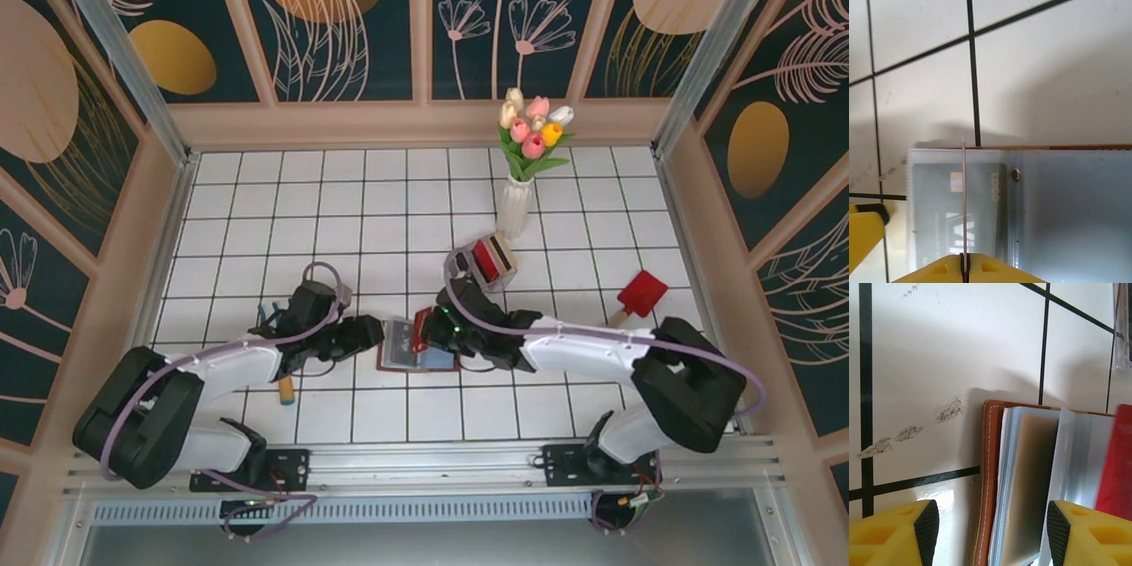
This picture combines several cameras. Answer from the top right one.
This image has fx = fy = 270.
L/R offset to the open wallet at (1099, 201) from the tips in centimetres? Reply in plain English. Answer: Just about 5.8 centimetres right.
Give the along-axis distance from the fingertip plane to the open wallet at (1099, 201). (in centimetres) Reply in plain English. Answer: 3.1 centimetres or so.
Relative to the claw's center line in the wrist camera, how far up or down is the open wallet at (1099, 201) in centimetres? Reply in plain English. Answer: The open wallet at (1099, 201) is 0.8 centimetres up.
